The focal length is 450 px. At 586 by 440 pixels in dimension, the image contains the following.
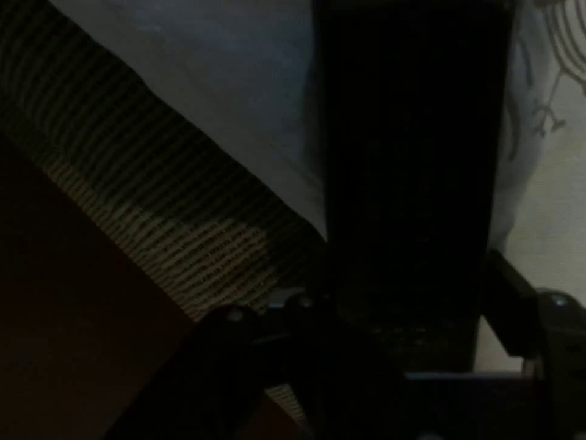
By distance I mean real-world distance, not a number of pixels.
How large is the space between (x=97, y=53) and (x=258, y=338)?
143 millimetres

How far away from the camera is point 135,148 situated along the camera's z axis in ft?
0.675

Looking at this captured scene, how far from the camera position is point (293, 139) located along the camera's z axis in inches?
5.54

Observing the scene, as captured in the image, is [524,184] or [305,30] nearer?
[305,30]

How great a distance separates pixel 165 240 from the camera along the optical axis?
0.230m

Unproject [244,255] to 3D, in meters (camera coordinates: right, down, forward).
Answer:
(-0.024, 0.018, 0.222)

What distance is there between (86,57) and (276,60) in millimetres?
105

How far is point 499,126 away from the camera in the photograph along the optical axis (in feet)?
0.379

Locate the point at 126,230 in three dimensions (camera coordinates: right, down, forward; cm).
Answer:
(-8.6, 0.5, 24.0)

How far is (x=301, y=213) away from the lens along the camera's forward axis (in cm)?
16.5

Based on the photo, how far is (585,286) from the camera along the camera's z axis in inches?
6.26

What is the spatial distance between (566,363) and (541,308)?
0.032 metres

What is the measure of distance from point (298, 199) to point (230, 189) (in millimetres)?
57

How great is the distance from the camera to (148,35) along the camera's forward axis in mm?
129

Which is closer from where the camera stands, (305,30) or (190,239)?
(305,30)

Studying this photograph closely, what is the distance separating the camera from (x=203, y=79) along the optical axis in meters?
0.134

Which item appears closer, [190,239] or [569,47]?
[569,47]

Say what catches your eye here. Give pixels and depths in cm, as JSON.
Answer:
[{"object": "remote", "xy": [412, 153], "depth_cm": 12.1}]
